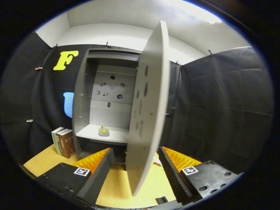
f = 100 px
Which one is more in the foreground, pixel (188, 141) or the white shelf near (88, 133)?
The white shelf near (88, 133).

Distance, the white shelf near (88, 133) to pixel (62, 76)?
83.4 cm.

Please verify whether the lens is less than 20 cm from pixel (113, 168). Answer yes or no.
No.

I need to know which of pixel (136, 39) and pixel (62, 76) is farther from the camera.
Pixel (136, 39).

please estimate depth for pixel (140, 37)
107.2 cm.

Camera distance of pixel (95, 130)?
62.4 cm.

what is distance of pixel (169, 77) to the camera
125.7 cm.

